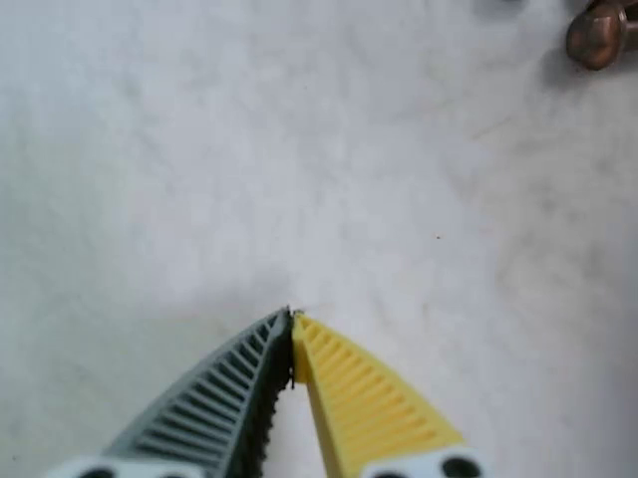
From where this photo was taken, how far away is the spot at pixel (565, 281)?
(A) 0.144 metres (B) 0.444 metres (C) 0.780 metres (D) 0.253 metres
A
From where this photo was taken, how far away is the spot at pixel (258, 60)?
(A) 0.170 metres (B) 0.082 metres (C) 0.040 metres
A
From where this photo was taken, how far away is the spot at pixel (323, 271)?
(A) 0.149 metres (B) 0.088 metres (C) 0.052 metres
A
